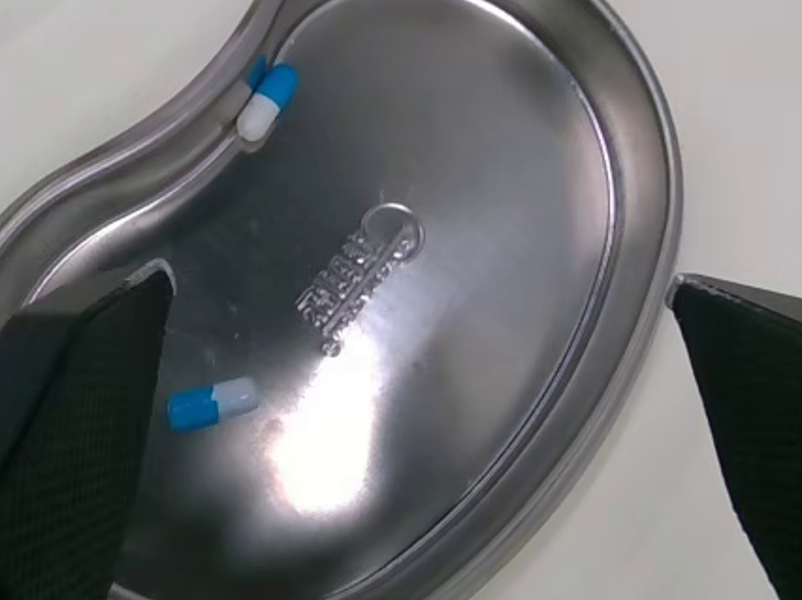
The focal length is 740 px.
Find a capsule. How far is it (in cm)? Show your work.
Pixel: (279, 85)
Edge pixels: (243, 139), (291, 67)
Size in pixels = √((291 − 243)² + (139 − 67)²) = 87 px
Real size ≈ 2.1 cm
Depth = focal length × real size ÷ size in pixels = 740 × 2.1 ÷ 87 = 17.9 cm
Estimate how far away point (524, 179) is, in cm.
19.3
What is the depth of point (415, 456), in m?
0.169
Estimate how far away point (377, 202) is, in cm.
18.1
